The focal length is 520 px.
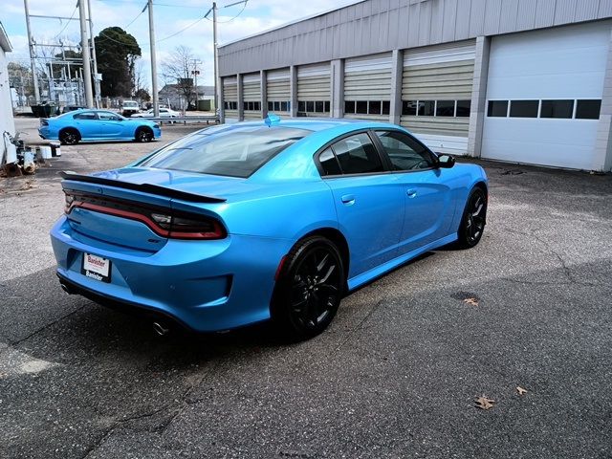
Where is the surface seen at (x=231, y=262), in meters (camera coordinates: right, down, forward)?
(-0.43, 0.19, 3.00)

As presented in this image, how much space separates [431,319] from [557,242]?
10.8ft

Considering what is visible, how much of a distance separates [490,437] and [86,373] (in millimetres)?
2377

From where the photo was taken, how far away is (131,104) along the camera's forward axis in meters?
60.8

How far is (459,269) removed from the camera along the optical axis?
5.33 metres

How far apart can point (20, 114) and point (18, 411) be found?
206ft

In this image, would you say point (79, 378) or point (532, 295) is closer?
point (79, 378)

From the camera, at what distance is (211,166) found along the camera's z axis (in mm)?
3895

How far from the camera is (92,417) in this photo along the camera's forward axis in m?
2.75

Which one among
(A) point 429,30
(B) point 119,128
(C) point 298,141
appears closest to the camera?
(C) point 298,141

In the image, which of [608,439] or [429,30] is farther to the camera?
[429,30]

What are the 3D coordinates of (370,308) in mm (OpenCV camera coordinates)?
(534, 653, 4270)

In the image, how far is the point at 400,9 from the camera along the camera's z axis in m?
18.5

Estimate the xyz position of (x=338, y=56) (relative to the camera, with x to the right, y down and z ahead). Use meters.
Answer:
(1.39, -7.51, 22.44)

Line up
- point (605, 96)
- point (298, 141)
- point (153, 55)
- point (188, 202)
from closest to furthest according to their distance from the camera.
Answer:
point (188, 202) → point (298, 141) → point (605, 96) → point (153, 55)

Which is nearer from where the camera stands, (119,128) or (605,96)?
(605,96)

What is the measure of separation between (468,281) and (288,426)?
2.86 meters

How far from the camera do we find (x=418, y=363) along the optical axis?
3352 millimetres

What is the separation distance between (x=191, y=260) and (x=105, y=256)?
657 millimetres

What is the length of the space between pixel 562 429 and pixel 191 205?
7.64 ft

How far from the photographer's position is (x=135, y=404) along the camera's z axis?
2.87m

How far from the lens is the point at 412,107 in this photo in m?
18.8

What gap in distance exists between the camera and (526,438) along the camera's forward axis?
8.59 feet
